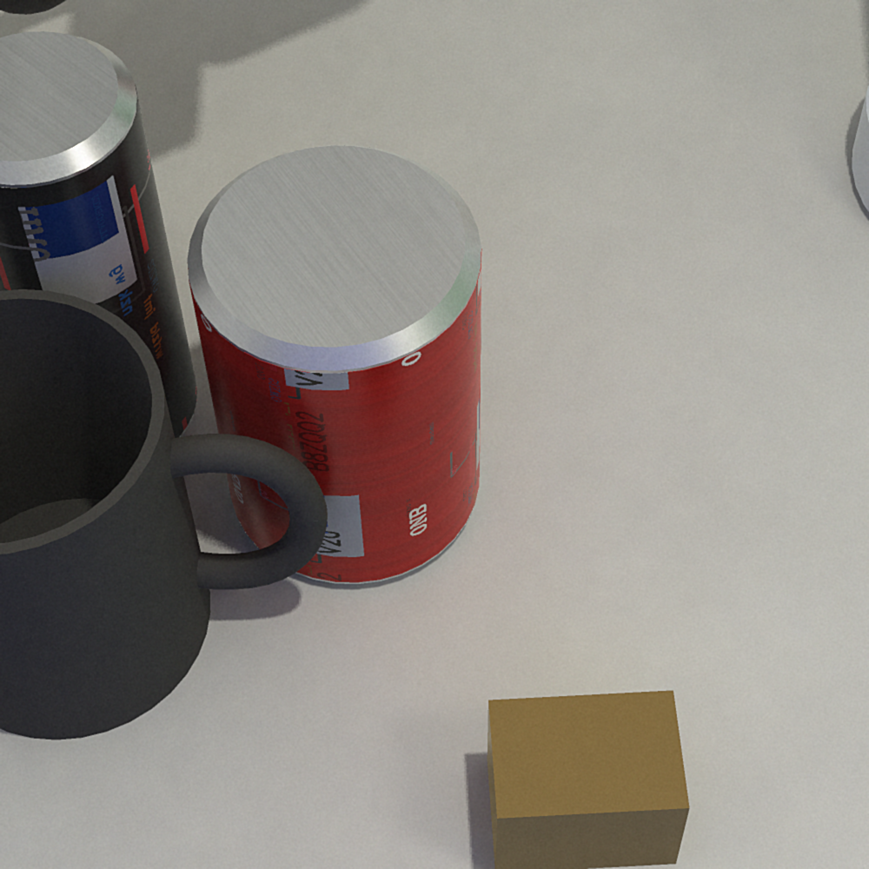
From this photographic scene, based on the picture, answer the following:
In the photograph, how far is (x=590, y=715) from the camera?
0.468m

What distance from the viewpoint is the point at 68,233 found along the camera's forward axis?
0.465 m

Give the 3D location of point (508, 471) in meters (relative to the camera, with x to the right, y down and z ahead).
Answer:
(0.022, 0.011, 0.554)

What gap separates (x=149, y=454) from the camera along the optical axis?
44.1 centimetres

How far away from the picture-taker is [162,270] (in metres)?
0.505

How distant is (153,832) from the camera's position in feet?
1.609

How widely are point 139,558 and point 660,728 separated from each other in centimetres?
13.7

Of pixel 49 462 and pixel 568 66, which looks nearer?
pixel 49 462

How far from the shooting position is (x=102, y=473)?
0.533 metres

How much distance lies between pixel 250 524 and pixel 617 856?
0.139m

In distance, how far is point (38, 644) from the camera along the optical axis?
18.19 inches

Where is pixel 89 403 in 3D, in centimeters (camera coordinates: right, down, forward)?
(-9.4, -0.8, 50.4)

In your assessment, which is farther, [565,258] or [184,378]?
[565,258]

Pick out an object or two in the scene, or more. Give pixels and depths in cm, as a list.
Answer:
- mug [134,553]: 45.4 cm

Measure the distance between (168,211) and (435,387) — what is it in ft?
0.604

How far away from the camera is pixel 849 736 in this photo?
1.651 feet

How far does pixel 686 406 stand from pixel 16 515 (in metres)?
0.204

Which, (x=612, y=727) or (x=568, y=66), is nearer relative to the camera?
(x=612, y=727)
